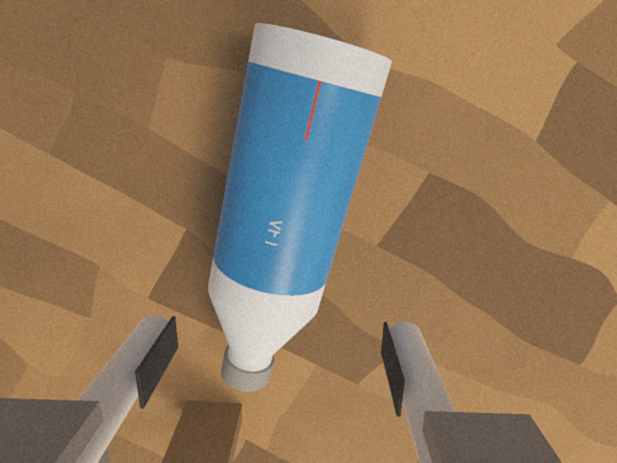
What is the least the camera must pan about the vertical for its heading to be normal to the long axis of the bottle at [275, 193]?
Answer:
76°
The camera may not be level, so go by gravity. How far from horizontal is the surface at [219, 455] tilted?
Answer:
90°
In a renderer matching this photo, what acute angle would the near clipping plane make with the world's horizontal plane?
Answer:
21°
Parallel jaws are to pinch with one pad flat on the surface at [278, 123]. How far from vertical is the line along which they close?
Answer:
19°
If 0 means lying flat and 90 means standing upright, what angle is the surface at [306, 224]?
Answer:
21°
